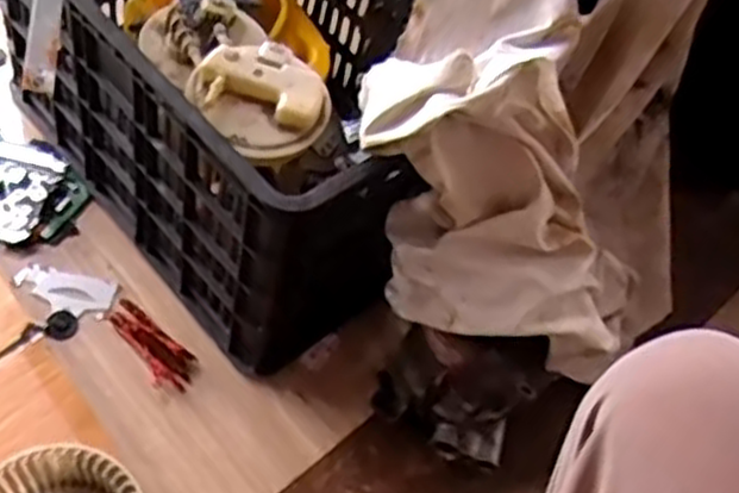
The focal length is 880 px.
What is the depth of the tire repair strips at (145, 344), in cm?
85.5
